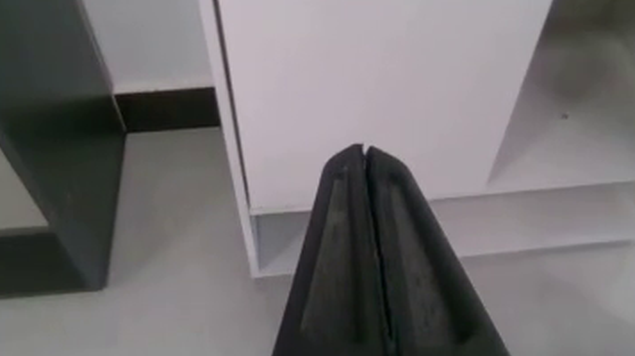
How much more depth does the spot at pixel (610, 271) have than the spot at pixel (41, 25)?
About 12.3 centimetres.
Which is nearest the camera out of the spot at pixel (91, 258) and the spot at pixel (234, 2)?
The spot at pixel (234, 2).
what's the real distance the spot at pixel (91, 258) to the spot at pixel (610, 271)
About 58.2 centimetres.
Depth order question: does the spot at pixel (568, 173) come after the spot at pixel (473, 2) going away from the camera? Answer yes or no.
Yes.
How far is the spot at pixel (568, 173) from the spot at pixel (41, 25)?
About 52.6 centimetres.
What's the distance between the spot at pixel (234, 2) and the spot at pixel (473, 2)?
About 16.3 centimetres.
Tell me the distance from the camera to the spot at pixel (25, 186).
About 49.6 centimetres.
